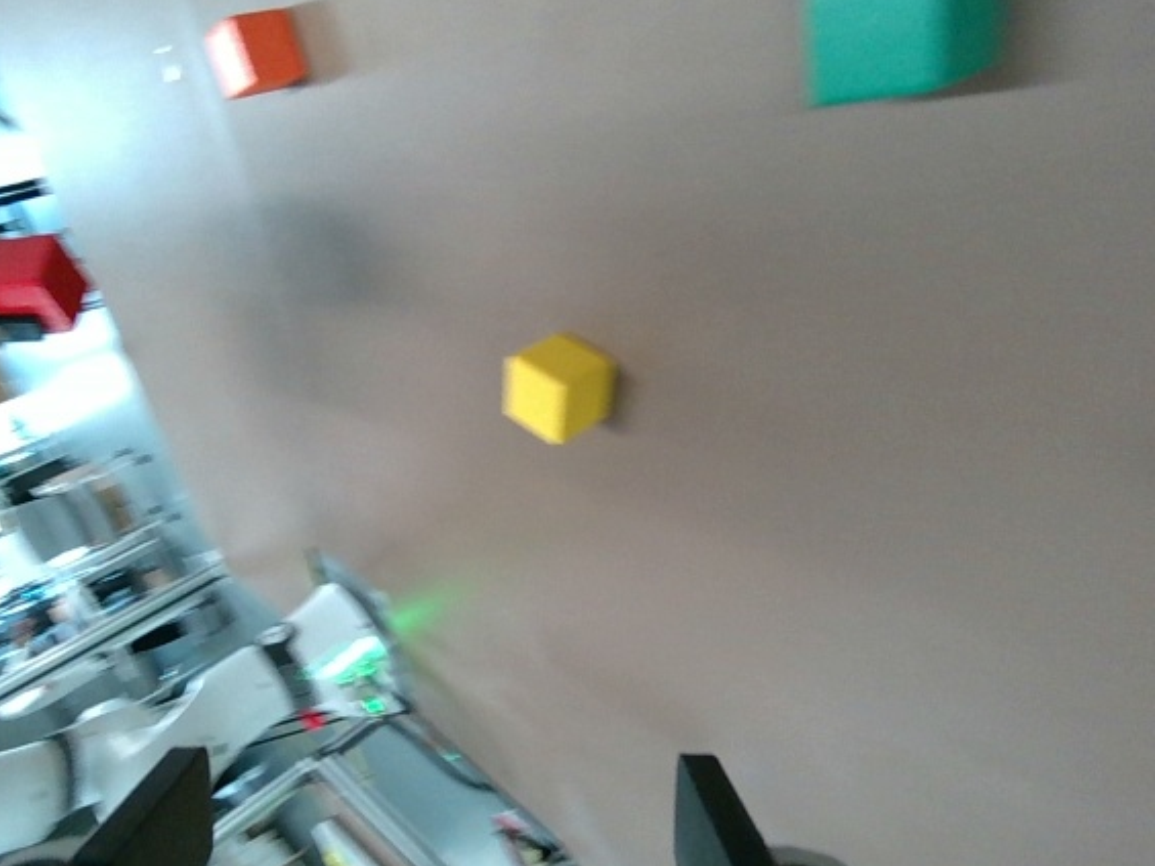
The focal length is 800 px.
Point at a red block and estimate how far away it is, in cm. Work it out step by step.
Location: (257, 54)
Endpoints: (212, 63), (298, 41)
Span in the image = sqrt((298 - 212)^2 + (63 - 41)^2) = 89 px
True span: about 7.3 cm
Distance from the camera = focal length * true span / span in the image = 800 * 7.3 / 89 = 65.6 cm
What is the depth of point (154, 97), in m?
0.865
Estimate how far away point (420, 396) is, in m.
0.730
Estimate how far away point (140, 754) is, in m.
0.940
